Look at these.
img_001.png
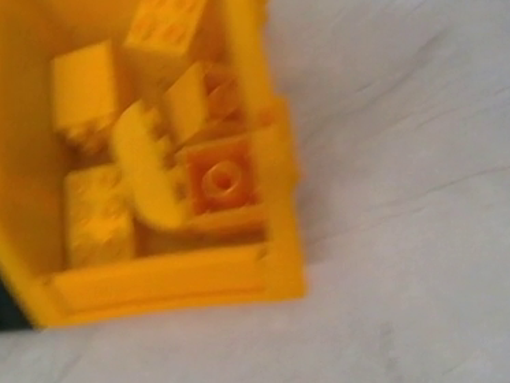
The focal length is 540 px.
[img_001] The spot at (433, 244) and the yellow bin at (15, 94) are 19.3cm apart.
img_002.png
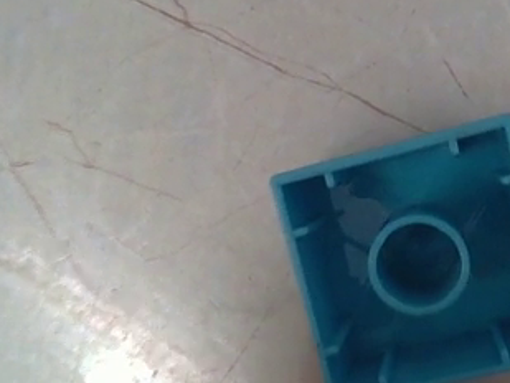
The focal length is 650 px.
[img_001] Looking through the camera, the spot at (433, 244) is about 24.1cm away.
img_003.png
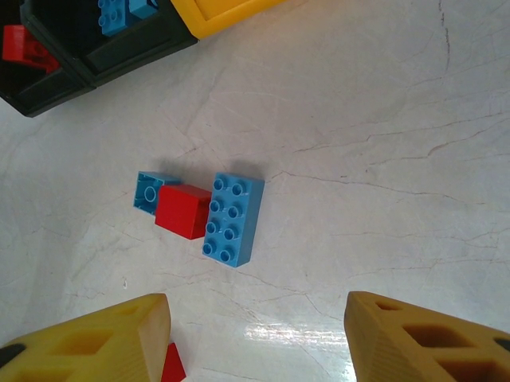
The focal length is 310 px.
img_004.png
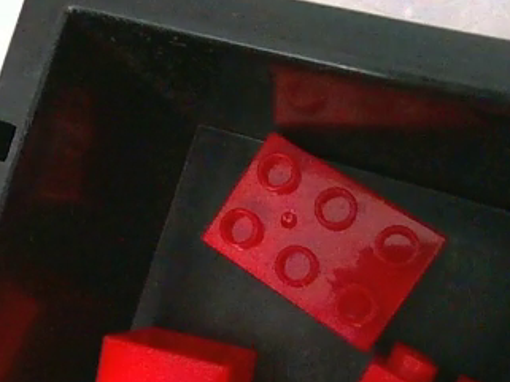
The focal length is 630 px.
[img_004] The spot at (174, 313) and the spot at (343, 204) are 5.9cm apart.
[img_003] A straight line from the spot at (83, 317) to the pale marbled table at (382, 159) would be 17.3cm long.
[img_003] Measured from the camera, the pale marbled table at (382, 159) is 18.9cm away.
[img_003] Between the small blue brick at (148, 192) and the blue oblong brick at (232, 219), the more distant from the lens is the small blue brick.
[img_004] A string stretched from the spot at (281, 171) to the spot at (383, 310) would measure 3.9cm.
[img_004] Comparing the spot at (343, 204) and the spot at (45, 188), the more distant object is the spot at (343, 204).
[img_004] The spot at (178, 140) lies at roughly 16.9cm from the camera.
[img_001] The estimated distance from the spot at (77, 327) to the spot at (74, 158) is 8.5cm.
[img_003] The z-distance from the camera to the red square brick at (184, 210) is 22.8cm.
